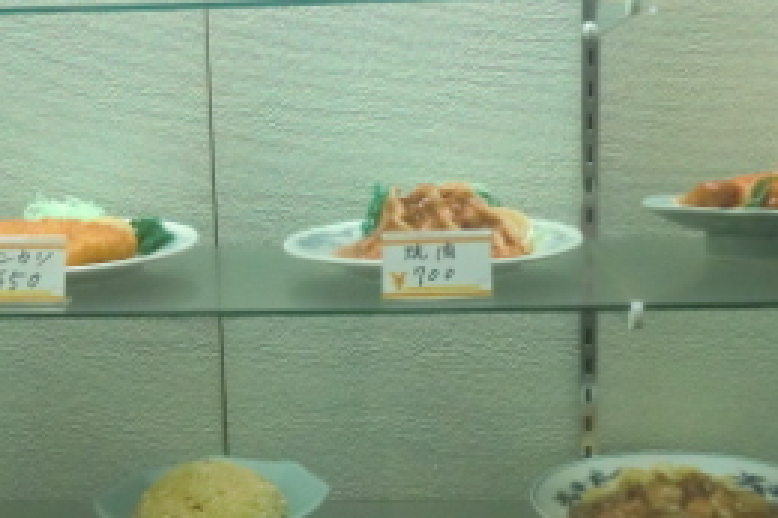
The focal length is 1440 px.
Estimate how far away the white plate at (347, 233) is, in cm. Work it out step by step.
Opposite edges: (283, 245), (581, 243)
Actual size: about 22.3 cm
Size in pixels = sqrt((581 - 283)^2 + (245 - 243)^2) = 298 px
Distance from the camera = focal length * actual size / size in pixels = 1440 * 22.3 / 298 = 107.8 cm
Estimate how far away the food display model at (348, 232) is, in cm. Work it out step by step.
Opposite edges: (282, 245), (581, 243)
Actual size: about 22.3 cm
Size in pixels = sqrt((581 - 282)^2 + (245 - 243)^2) = 299 px
Distance from the camera = focal length * actual size / size in pixels = 1440 * 22.3 / 299 = 107.4 cm
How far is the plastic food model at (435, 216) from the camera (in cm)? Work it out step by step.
Opposite edges: (340, 248), (532, 247)
Actual size: about 14.0 cm
Size in pixels = sqrt((532 - 340)^2 + (248 - 247)^2) = 192 px
Distance from the camera = focal length * actual size / size in pixels = 1440 * 14.0 / 192 = 105.0 cm
